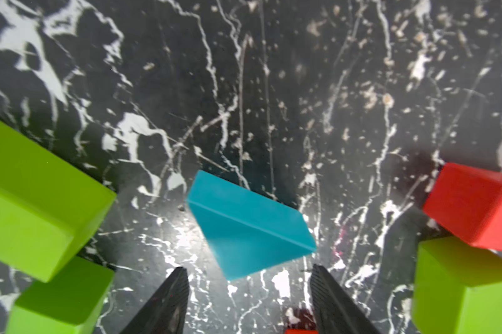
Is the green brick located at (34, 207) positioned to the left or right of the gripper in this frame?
Left.

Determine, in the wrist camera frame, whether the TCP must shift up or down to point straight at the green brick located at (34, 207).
Up.

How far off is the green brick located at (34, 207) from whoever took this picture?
8 cm.

